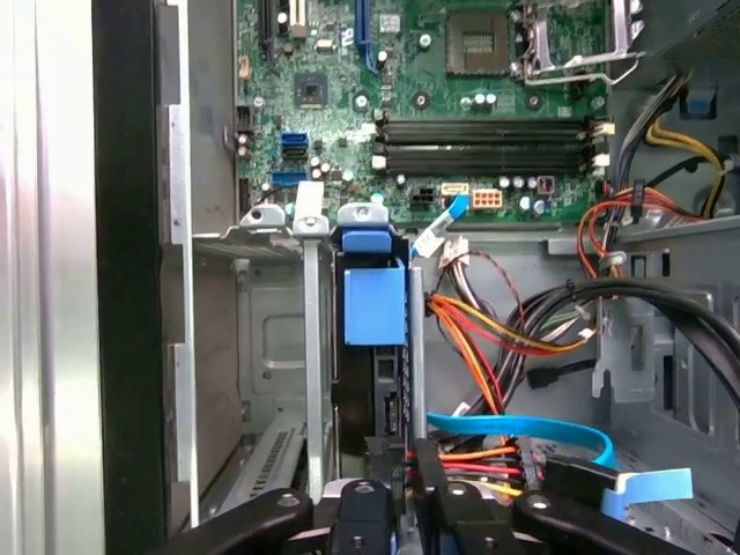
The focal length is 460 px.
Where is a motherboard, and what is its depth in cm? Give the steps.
Position in the image: (399, 103)
Edge pixels: (237, 112), (605, 112)
Apparent size = 605 - 237 = 368 px
Actual size: about 24.0 cm
Depth = focal length * actual size / apparent size = 460 * 24.0 / 368 = 30.0 cm
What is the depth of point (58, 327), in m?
0.309
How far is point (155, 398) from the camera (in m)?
0.139
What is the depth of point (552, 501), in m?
0.104
